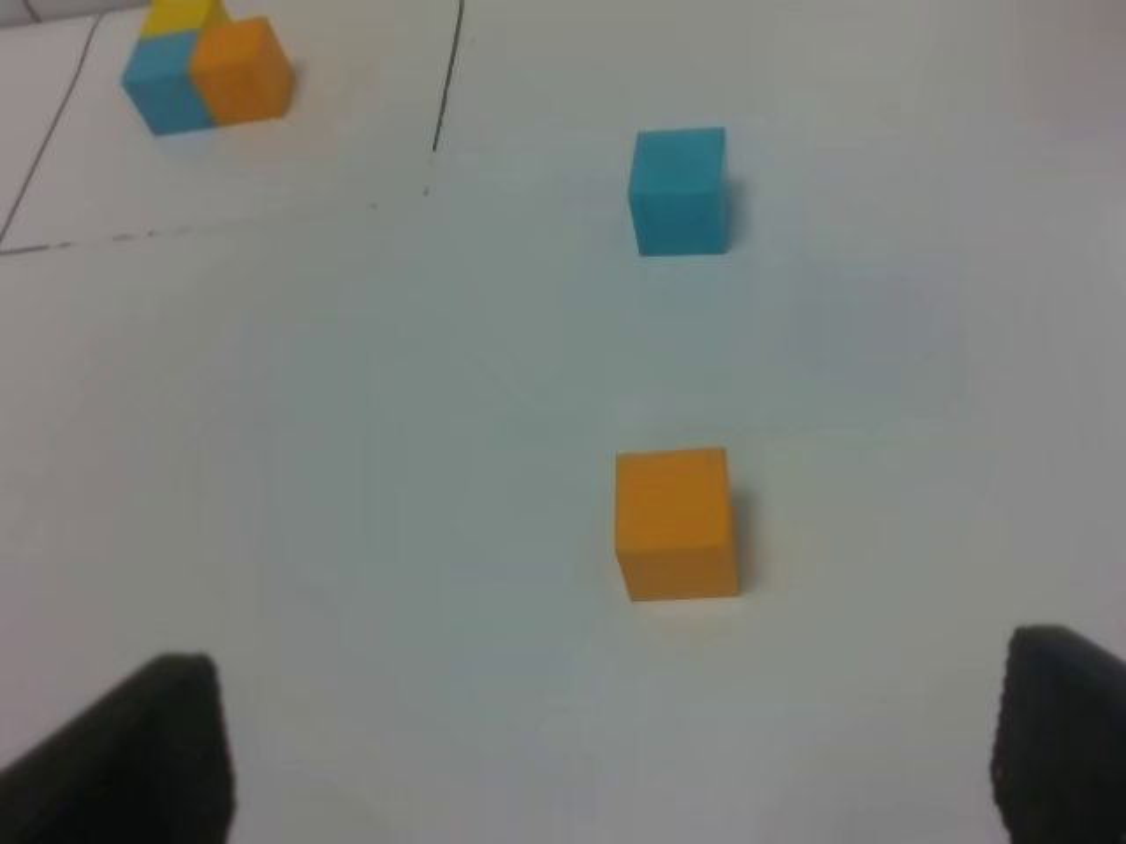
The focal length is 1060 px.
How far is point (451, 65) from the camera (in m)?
0.61
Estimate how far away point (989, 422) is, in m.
0.40
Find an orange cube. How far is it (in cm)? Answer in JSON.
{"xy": [674, 521], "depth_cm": 36.2}
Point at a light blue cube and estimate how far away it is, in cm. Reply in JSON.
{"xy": [678, 190], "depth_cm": 45.5}
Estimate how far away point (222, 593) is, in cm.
41.9
